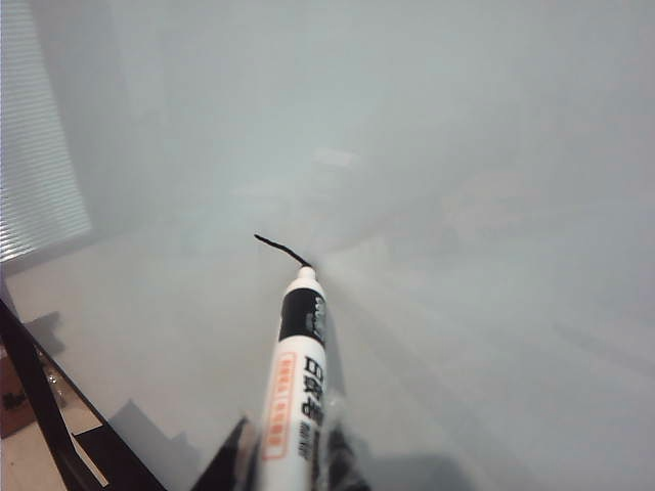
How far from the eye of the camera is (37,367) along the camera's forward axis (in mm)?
1056

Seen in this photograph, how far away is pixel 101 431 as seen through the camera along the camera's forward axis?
1.846 ft

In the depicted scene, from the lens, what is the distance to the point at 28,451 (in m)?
1.26

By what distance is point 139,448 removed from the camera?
49.3cm

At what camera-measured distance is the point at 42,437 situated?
4.267 feet

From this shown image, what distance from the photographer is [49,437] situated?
1.11 metres

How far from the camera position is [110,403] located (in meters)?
0.50
